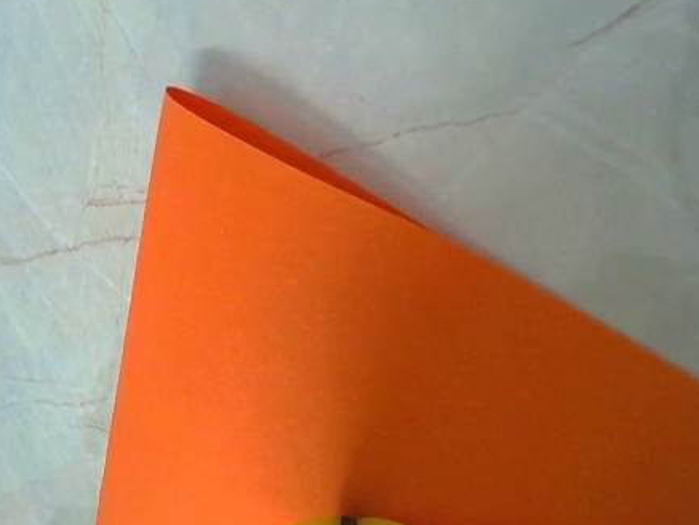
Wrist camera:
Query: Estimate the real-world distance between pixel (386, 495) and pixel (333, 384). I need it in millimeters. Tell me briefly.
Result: Close to 17mm.
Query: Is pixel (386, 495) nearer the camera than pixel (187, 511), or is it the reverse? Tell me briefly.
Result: Closer: pixel (386, 495)
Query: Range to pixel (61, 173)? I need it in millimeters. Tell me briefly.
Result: About 109mm.
